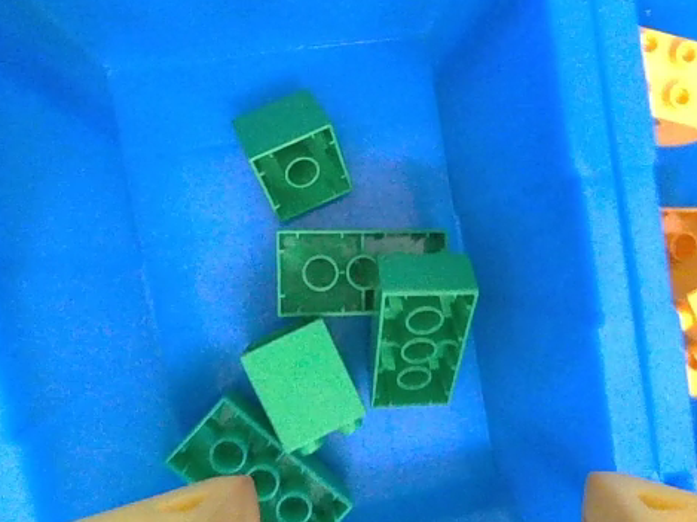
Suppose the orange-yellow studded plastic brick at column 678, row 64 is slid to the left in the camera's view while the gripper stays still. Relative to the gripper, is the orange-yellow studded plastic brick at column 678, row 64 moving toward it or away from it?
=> toward it
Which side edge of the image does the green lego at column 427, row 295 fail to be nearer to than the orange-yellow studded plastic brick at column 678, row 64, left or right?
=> right
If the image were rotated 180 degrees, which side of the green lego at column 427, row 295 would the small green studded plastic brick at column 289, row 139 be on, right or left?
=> right
